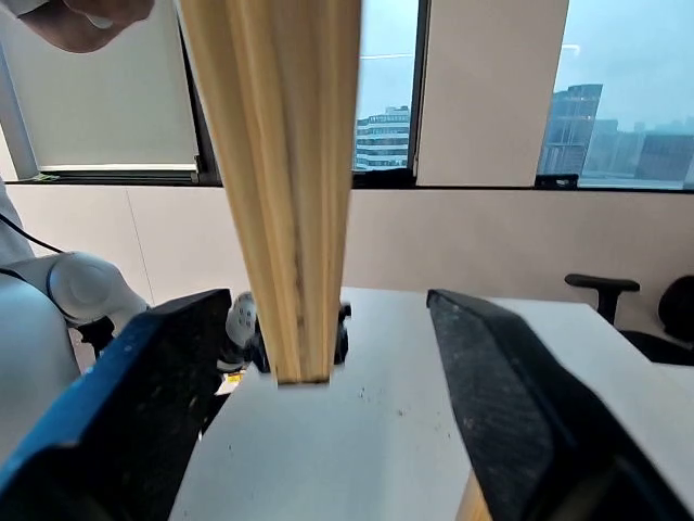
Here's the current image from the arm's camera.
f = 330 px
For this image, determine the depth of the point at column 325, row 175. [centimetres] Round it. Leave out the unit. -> 8
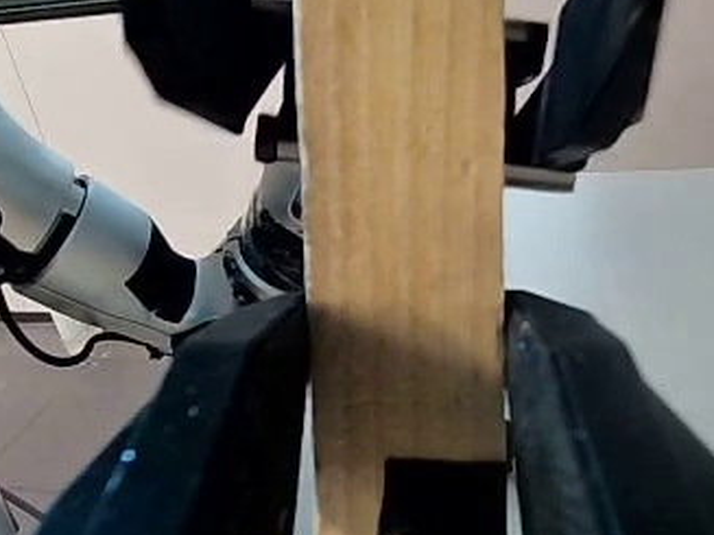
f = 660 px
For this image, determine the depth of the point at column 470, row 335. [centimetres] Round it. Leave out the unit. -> 9
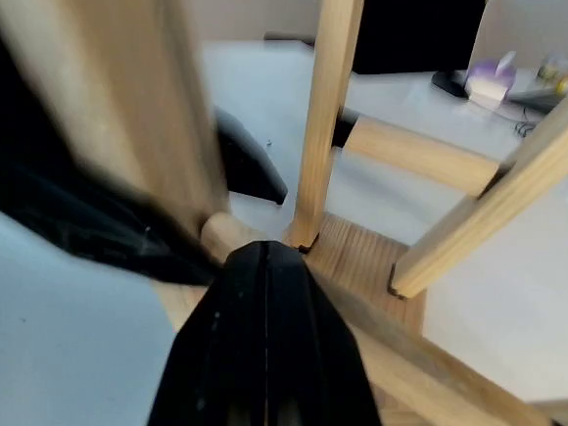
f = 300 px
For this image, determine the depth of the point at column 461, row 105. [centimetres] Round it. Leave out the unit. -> 71
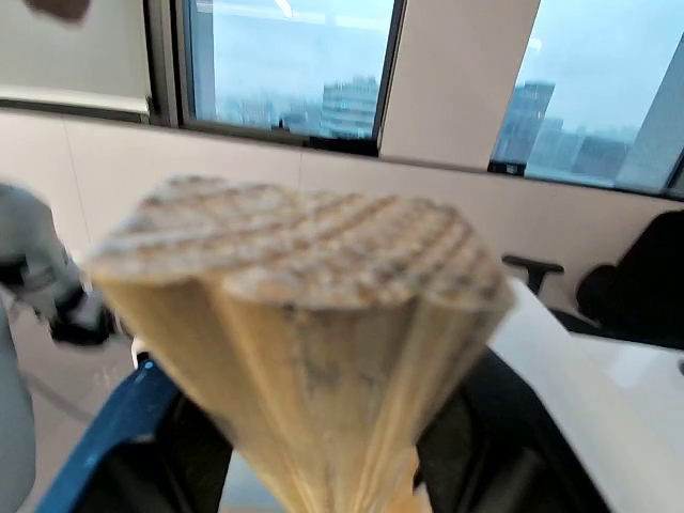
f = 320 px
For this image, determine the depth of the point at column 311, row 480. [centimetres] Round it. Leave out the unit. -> 7
